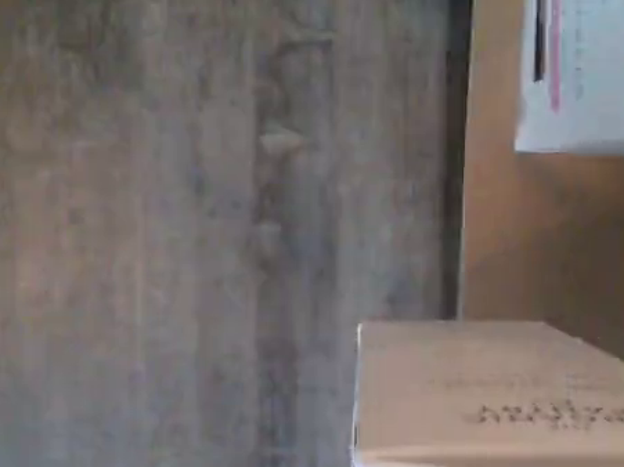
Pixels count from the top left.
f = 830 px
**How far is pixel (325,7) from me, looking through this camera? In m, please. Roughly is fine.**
0.41 metres

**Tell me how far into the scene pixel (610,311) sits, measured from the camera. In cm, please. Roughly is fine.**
35 centimetres

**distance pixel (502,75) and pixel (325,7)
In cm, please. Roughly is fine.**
11 centimetres

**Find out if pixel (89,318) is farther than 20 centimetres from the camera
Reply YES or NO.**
YES

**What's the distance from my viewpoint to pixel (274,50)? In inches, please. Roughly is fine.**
16 inches

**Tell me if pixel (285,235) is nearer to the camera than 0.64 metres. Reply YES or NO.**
YES

